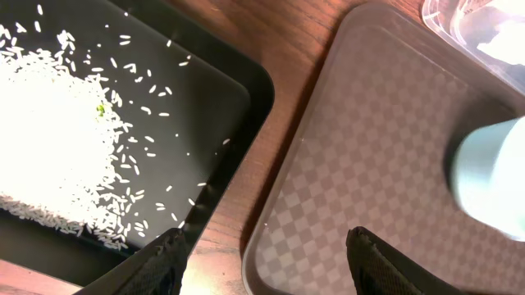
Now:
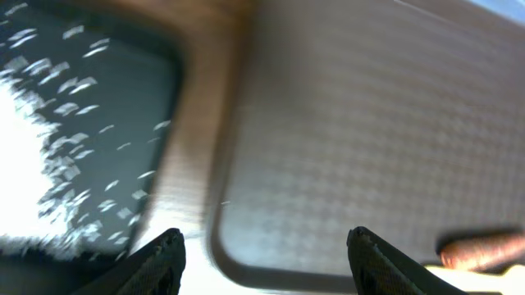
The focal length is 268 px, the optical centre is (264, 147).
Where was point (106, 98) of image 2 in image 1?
[178, 108]
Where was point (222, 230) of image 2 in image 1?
[257, 252]
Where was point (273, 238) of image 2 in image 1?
[300, 265]
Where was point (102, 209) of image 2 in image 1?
[150, 210]
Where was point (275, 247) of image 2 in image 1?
[300, 274]
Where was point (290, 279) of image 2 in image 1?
out of view
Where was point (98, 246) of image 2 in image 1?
[139, 246]
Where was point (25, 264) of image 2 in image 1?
[72, 252]
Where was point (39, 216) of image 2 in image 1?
[93, 208]
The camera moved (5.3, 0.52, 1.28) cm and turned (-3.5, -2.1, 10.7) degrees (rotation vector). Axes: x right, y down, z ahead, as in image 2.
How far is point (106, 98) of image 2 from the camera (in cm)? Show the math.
Match in image 1: (178, 108)
Lens distortion: small
With the camera's turn undone = (178, 108) rotated by (3.5, 2.1, -10.7) degrees = (181, 108)
Shift in x = 181 − 106 = 75 px
Pixels from centre = 181 − 264 = -83 px
Depth = (focal length × move right − pixels from centre × move ahead) / shift = (268 × 5.3 − (-83) × 1.28) / 75 = (1420.4 − (-106.24)) / 75 = 1526.64 / 75 = 20.4 cm
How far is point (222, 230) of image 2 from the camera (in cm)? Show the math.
Match in image 1: (257, 252)
Lens distortion: small
With the camera's turn undone = (257, 252) rotated by (3.5, 2.1, -10.7) degrees = (285, 232)
Shift in x = 285 − 222 = 63 px
Pixels from centre = 285 − 264 = 21 px
Depth = (focal length × move right − pixels from centre × move ahead) / shift = (268 × 5.3 − 21 × 1.28) / 63 = (1420.4 − 26.88) / 63 = 1393.52 / 63 = 22.1 cm
